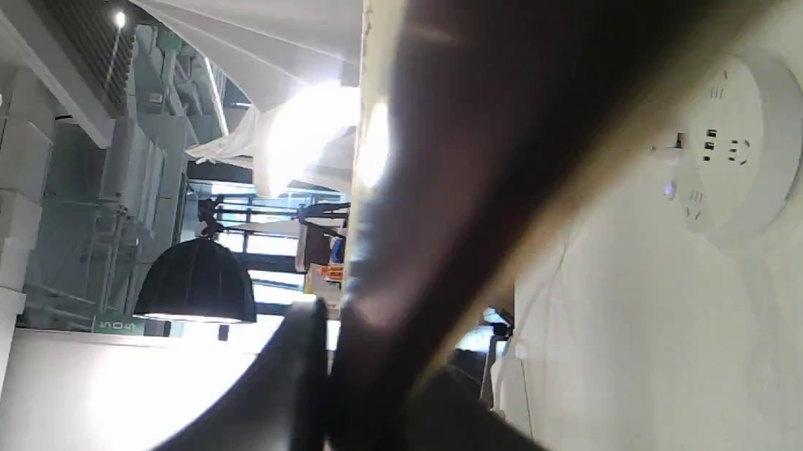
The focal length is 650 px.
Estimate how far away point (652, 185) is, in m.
0.644
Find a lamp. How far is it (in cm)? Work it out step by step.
Pixel: (196, 290)
Endpoints: (146, 276), (251, 282)
Span in pixels = sqrt((251 - 146)^2 + (282 - 276)^2) = 105 px
True span ≈ 63.3 cm
Depth = focal length * true span / span in pixels = 650 * 63.3 / 105 = 391.9 cm
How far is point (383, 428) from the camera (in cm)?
7.4
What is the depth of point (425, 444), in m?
0.069
